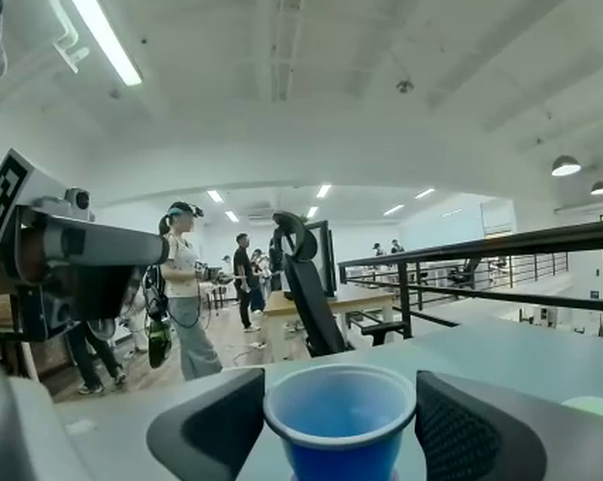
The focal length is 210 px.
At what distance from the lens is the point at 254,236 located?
20.133 feet

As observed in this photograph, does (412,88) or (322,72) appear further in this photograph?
(322,72)

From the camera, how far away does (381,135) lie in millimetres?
3122

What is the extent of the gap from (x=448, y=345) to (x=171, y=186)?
11.085 ft

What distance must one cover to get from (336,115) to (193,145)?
208.8 cm

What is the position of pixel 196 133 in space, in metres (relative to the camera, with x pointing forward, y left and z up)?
(2.866, 1.511, 1.522)

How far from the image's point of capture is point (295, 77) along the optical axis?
2.665 metres

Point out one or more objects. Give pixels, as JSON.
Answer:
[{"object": "blue cup", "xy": [341, 432]}]

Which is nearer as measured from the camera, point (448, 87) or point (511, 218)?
point (448, 87)

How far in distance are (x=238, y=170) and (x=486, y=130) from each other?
477.0cm

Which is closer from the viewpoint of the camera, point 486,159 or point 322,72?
point 322,72

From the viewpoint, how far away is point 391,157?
3.145 meters

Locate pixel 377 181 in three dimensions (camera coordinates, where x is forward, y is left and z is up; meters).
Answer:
(3.101, -1.124, 0.918)

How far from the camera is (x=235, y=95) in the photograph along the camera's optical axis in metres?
2.882

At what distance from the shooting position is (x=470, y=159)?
326.6cm

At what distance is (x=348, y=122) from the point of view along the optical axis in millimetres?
3074

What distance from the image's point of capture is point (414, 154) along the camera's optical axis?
10.426 ft

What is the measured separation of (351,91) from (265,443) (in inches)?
151.38
